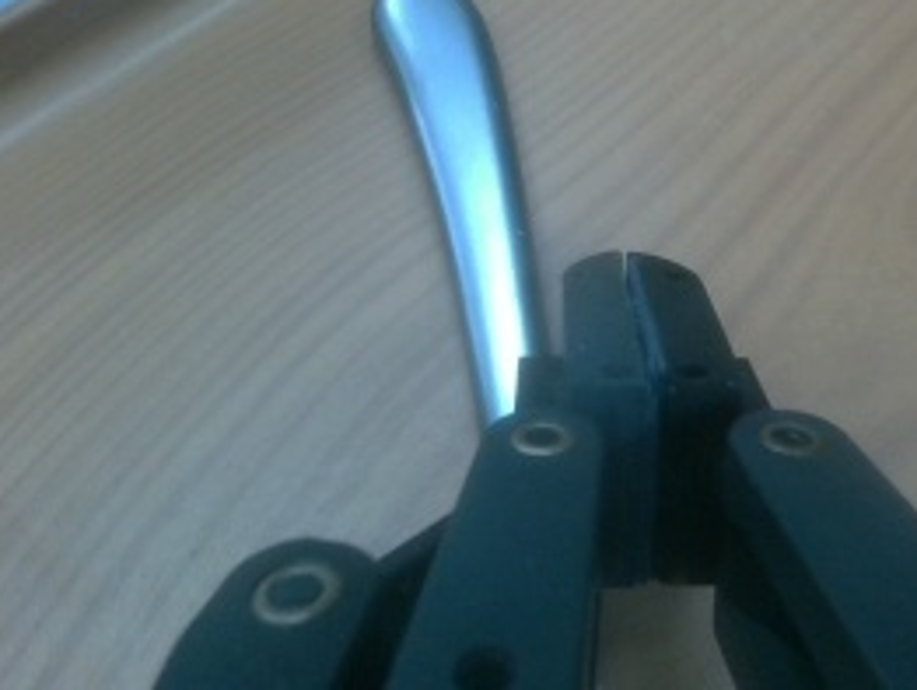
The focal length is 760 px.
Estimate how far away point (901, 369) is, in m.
0.119
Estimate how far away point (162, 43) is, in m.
0.128
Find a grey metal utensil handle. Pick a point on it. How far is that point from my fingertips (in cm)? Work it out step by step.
Where the fingertips would meet: at (614, 320), depth ≈ 11.4 cm
Grey metal utensil handle: at (428, 22), depth ≈ 13.2 cm
Ahead = object depth - fingertip depth = 13.2 - 11.4 = 1.8 cm
Right of the fingertips ≈ -3.1 cm
Down from the fingertips ≈ -5.0 cm
Total distance = √(ahead² + right² + down²) = √(1.8² + (-3.1)² + (-5.0)²) = 6.2 cm
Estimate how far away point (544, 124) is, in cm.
12.9
